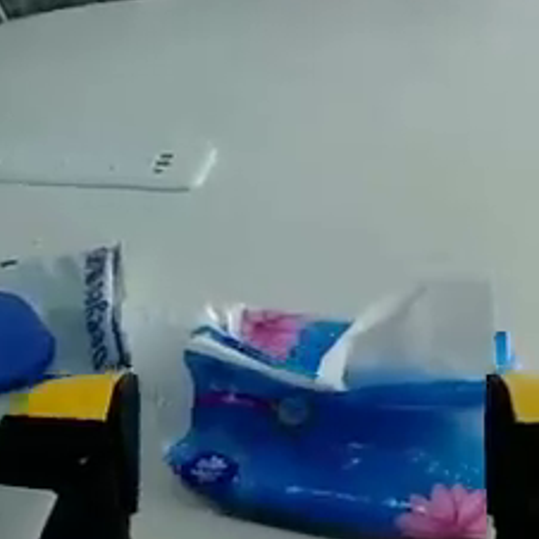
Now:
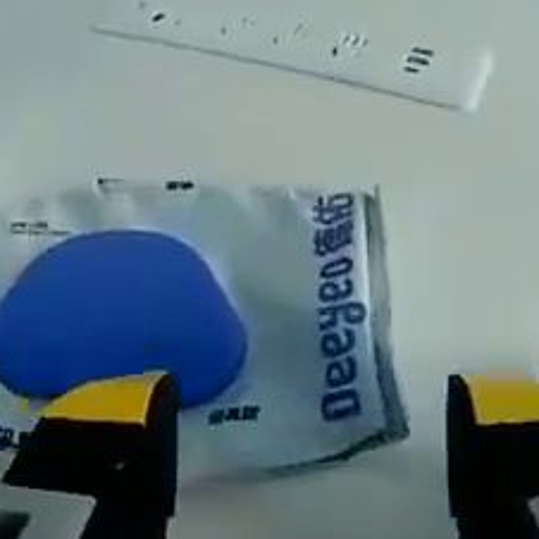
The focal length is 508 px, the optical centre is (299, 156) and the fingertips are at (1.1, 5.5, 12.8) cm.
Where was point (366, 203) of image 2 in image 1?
[113, 252]
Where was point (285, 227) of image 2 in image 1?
[70, 275]
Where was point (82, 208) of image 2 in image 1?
out of view
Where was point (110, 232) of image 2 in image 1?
out of view
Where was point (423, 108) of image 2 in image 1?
[164, 194]
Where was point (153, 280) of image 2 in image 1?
[0, 319]
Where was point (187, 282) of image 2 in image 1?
[19, 316]
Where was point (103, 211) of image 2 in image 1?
out of view
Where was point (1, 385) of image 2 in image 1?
out of view
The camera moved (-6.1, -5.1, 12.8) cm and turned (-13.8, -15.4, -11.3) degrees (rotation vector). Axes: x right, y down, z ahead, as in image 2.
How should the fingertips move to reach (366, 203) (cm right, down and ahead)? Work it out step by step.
In image 1: (113, 252)
Lens distortion: too large to triangulate
Estimated depth ≈ 20.7 cm
Right of the camera = (x - centre x) × depth / focal length = (366 - 299) × 20.7 / 508 = 2.7 cm
Down from the camera = (y - centre y) × depth / focal length = (203 - 156) × 20.7 / 508 = 1.9 cm
From the fingertips = (right, down, depth) - fingertips = (2.7, 1.9, 20.7) - (1.1, 5.5, 12.8) = (1.6, -3.6, 7.9) cm
Between the fingers? no
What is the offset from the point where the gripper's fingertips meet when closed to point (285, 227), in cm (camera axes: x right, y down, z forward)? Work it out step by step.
In image 1: (70, 275)
Lens distortion: too large to triangulate
Estimated depth ≈ 20.7 cm
Right of the camera = (x - centre x) × depth / focal length = (285 - 299) × 20.7 / 508 = -0.6 cm
Down from the camera = (y - centre y) × depth / focal length = (227 - 156) × 20.7 / 508 = 2.9 cm
From the fingertips = (right, down, depth) - fingertips = (-0.6, 2.9, 20.7) - (1.1, 5.5, 12.8) = (-1.7, -2.6, 7.9) cm
Between the fingers? no
